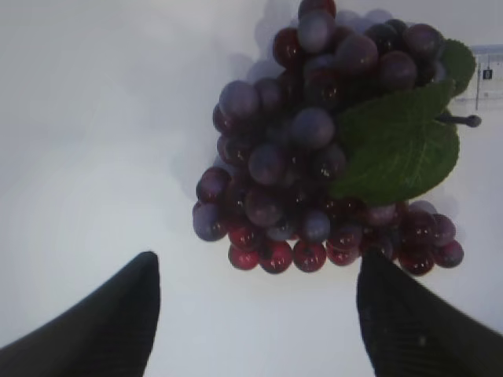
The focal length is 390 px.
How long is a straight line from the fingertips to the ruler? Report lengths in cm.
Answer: 18.4 centimetres
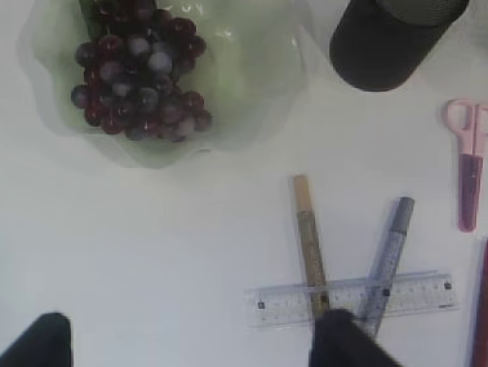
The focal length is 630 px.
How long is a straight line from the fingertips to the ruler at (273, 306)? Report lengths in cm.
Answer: 38.8 centimetres
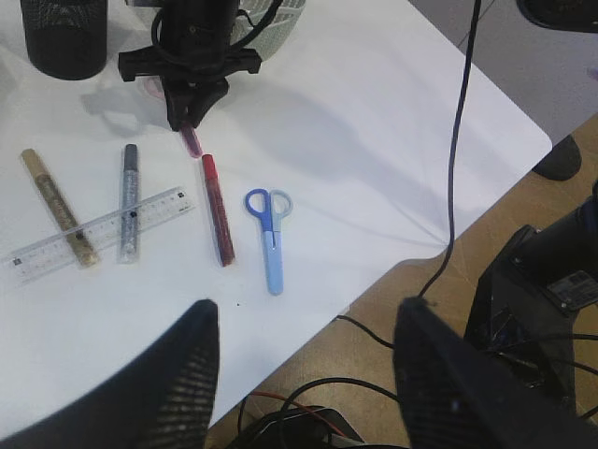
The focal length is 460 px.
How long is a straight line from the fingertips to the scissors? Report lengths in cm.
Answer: 36.9 centimetres
